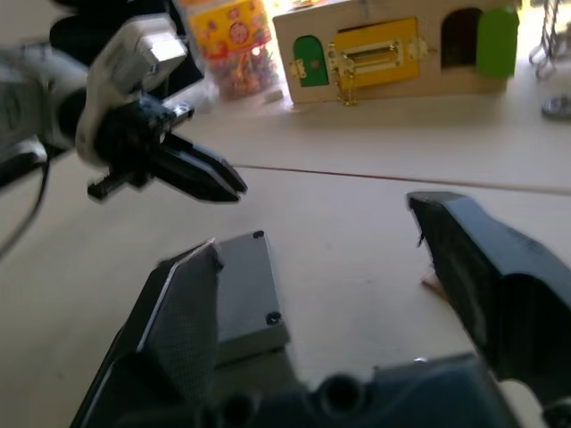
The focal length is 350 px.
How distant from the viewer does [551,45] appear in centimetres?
32.7

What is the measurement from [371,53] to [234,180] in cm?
26.5

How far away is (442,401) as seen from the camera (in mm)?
47

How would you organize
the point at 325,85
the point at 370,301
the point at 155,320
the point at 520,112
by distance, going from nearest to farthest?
the point at 155,320
the point at 370,301
the point at 520,112
the point at 325,85

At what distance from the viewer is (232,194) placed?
9.79 inches

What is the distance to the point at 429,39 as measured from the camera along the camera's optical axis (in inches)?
14.83

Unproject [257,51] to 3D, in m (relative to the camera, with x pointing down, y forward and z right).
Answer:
(-0.267, 0.582, -0.050)

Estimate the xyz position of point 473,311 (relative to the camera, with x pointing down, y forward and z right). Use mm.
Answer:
(21, 72, 39)

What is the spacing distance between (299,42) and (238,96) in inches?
7.86

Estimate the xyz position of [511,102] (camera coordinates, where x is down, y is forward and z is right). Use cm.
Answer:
(-11.1, 35.6, 23.2)

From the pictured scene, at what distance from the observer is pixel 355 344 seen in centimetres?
18.8

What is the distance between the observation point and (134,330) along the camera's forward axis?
0.220 feet

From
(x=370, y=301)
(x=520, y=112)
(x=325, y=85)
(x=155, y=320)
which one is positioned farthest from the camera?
(x=325, y=85)

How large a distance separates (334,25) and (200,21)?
0.764 feet

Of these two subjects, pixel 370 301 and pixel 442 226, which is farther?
pixel 370 301

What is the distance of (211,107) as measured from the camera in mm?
611

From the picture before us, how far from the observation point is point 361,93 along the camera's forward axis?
1.467 feet

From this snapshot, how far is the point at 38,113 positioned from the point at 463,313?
0.930ft

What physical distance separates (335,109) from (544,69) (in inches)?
9.21

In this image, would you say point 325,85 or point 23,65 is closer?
point 23,65

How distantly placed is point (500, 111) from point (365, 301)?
10.66 inches

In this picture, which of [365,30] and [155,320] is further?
[365,30]

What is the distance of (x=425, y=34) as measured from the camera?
0.376m
